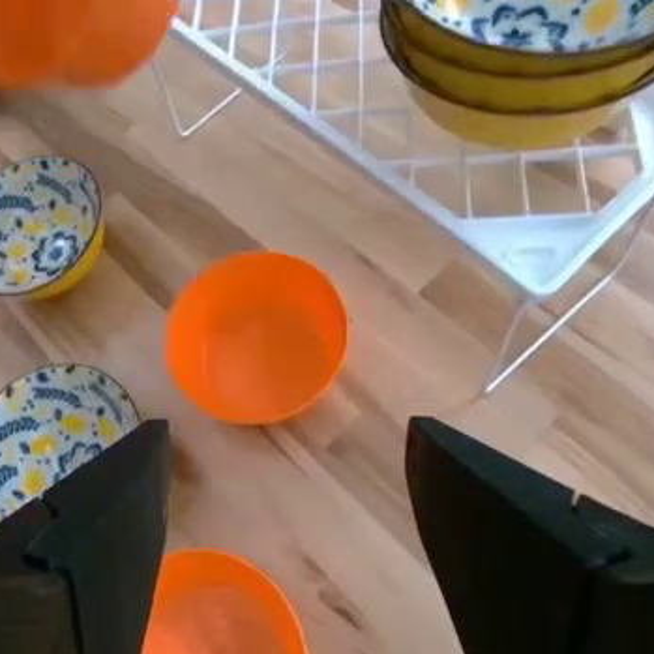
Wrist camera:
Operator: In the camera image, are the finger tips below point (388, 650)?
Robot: no
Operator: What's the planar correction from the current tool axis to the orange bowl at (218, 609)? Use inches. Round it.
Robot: left: 1 and down: 9
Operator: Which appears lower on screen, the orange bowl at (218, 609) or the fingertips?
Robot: the orange bowl at (218, 609)
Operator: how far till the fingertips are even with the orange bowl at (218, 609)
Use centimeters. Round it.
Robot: 19
